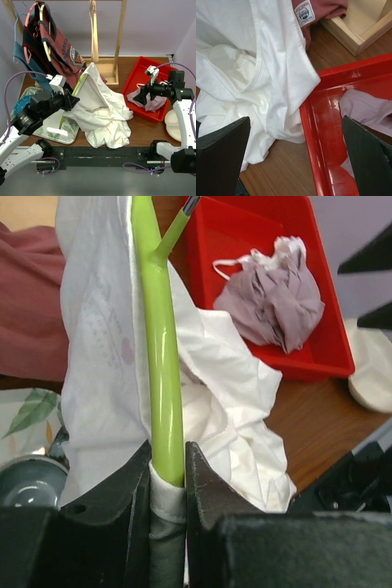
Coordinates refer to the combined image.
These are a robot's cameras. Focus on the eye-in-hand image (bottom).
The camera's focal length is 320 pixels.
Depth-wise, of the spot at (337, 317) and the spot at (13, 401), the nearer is the spot at (13, 401).
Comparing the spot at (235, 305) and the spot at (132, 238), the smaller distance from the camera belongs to the spot at (132, 238).
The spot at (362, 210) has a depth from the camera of 0.686 m.
